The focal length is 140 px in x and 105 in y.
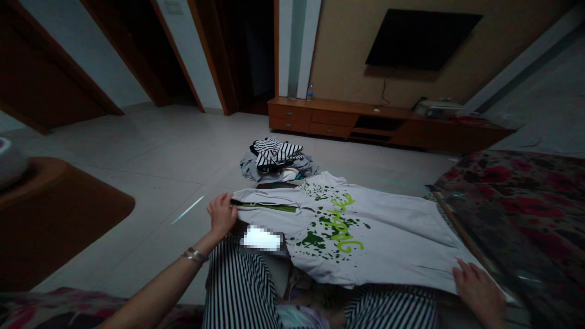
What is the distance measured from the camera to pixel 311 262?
15.27 inches

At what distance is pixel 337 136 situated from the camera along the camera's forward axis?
1.839 m

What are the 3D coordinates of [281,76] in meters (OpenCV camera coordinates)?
(-0.152, -1.427, 1.656)

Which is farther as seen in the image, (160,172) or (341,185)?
(160,172)

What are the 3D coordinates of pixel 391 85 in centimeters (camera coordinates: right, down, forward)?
(111.1, -127.1, 162.7)

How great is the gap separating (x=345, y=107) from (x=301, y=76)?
687mm

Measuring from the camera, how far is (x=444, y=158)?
1.729 m

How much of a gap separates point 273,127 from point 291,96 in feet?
1.936

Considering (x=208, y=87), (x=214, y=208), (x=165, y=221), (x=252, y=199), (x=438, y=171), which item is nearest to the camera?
(x=214, y=208)

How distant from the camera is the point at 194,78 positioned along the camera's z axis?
6.210 feet

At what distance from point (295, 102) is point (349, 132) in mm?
809

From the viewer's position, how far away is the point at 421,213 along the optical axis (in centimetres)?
54.8

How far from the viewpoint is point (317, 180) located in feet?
2.145

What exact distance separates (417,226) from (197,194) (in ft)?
4.062

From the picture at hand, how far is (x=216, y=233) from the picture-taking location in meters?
0.376

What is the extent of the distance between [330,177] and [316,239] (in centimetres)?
34.7

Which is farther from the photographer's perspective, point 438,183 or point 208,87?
point 208,87

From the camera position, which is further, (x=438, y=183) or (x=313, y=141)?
(x=313, y=141)

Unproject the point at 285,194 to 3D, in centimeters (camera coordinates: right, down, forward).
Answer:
(-3.8, 13.5, 56.8)

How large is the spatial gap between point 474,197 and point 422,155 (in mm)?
1057

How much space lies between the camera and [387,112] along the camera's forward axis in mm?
1608

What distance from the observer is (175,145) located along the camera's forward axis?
165.1 centimetres

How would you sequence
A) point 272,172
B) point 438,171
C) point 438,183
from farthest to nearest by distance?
point 438,171, point 438,183, point 272,172
